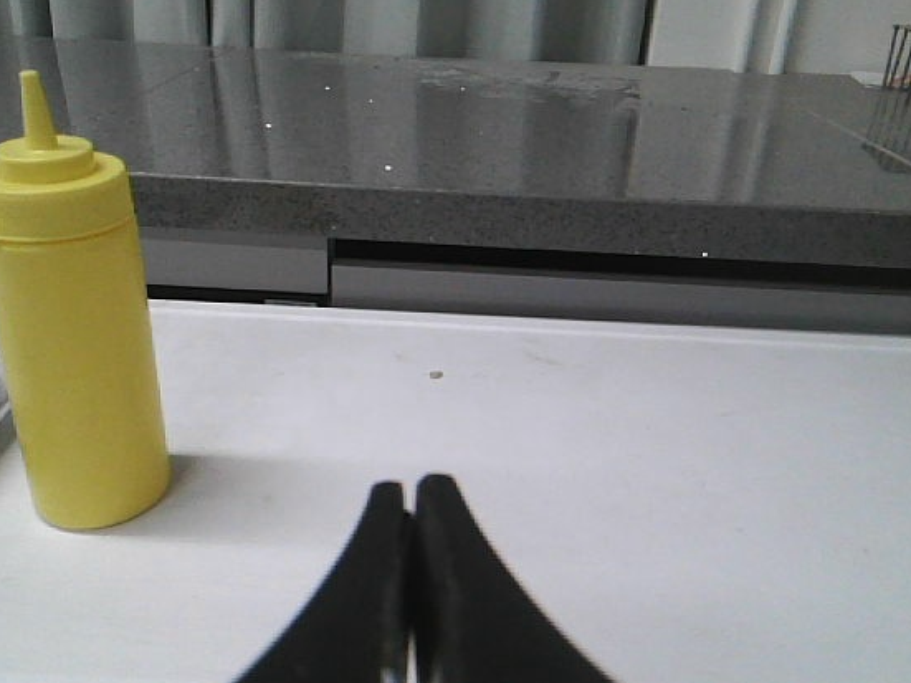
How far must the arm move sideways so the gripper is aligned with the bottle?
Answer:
0.142 m to the left
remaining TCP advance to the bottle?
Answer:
0.204 m
